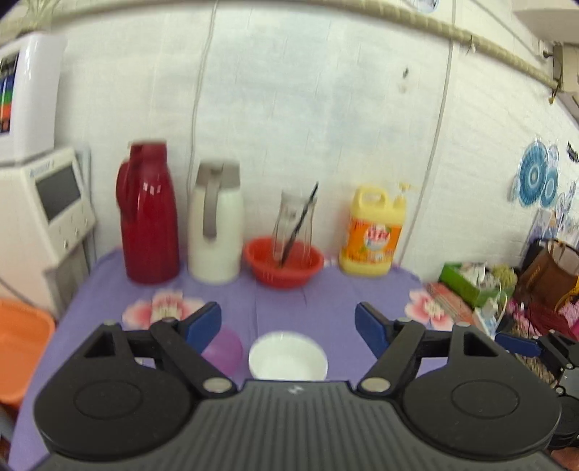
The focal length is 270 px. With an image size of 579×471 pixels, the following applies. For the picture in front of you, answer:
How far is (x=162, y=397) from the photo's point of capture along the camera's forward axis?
1.96 inches

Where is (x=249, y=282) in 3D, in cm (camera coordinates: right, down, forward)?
(-11.4, 9.4, 60.1)

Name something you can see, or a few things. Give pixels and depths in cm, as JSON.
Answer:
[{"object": "small pink-purple bowl", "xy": [224, 349], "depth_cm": 39.4}, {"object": "white patterned bowl", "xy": [287, 360], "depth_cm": 39.2}]

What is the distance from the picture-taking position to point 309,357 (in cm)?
38.5

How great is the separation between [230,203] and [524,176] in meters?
1.172

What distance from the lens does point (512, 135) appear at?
2.425ft

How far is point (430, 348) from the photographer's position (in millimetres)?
87

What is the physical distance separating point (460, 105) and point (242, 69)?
650 mm

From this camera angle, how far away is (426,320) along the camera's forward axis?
561mm

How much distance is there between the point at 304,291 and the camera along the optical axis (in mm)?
606

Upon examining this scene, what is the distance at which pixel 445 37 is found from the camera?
1.765ft

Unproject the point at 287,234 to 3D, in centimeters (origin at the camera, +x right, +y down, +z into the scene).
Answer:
(-2.6, -1.5, 58.6)

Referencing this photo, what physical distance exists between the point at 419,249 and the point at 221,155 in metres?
0.691

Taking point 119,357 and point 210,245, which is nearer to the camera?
point 119,357

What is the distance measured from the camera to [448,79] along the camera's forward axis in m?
0.612

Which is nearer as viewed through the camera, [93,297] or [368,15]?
[93,297]

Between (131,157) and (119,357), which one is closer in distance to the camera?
(119,357)

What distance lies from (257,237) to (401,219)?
0.382 meters
